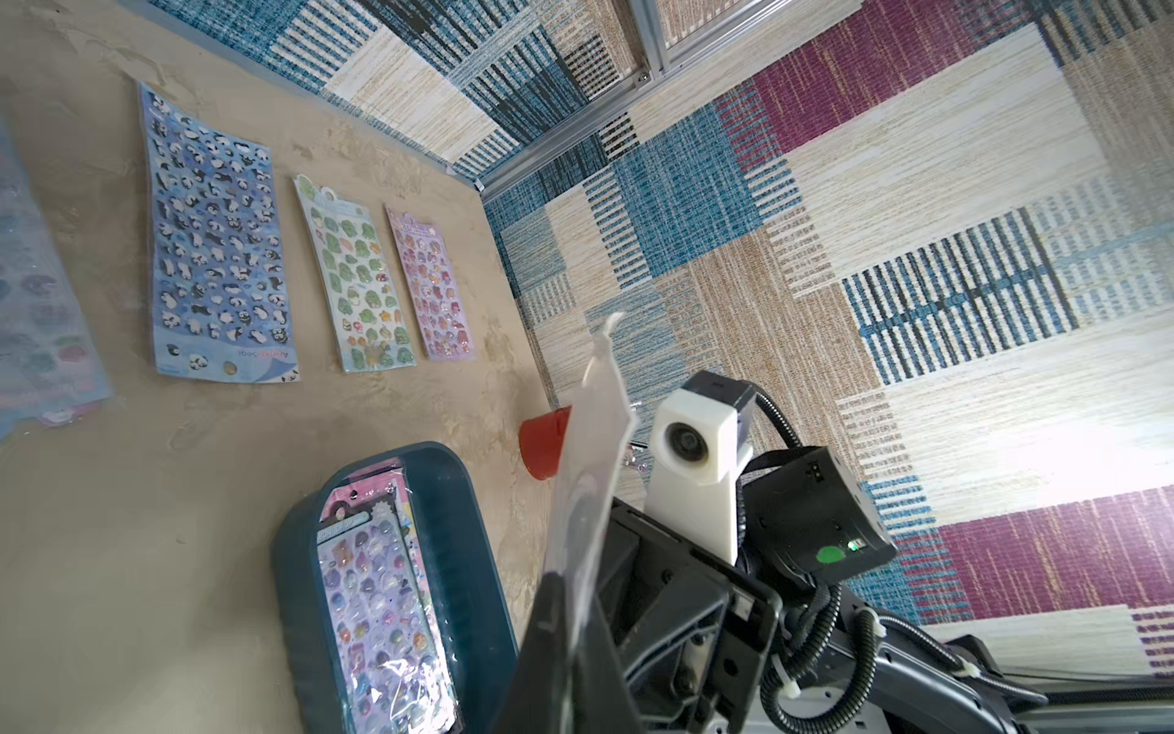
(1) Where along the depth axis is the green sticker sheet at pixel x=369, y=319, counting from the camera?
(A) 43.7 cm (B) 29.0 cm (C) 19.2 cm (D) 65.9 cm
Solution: A
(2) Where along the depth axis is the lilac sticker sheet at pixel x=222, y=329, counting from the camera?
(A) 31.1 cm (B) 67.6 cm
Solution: A
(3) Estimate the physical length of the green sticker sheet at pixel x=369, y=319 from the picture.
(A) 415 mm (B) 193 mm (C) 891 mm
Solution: B
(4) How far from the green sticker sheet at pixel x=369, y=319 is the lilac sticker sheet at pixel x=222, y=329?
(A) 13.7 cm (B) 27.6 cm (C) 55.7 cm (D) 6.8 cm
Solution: A
